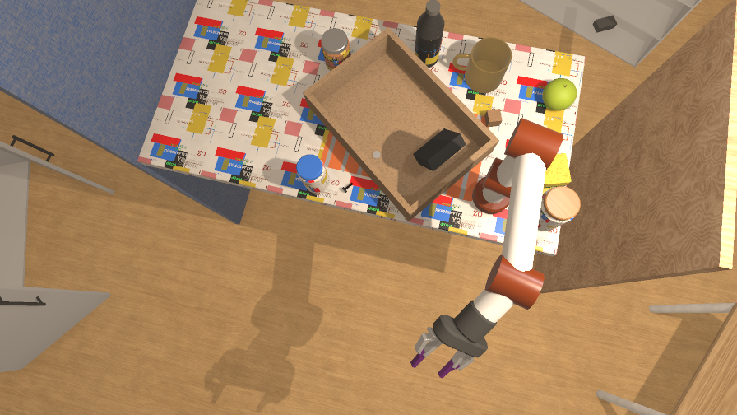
(1) Give an estimate of the distance between the bottle seen at [429, 34] and the jar seen at [558, 207]. Round it.
Solution: 46 cm
(2) Does the camera see the jar seen at [558, 207] from a shorter distance than the surface at [389, 226]? (Y/N)
Solution: Y
(3) Find which of the surface at [80, 269] and the bottle seen at [429, 34] lies farther from the camera.
Solution: The surface at [80, 269]
(4) Out of the surface at [522, 78] and the surface at [545, 132], which one is the farther away?
Solution: The surface at [522, 78]
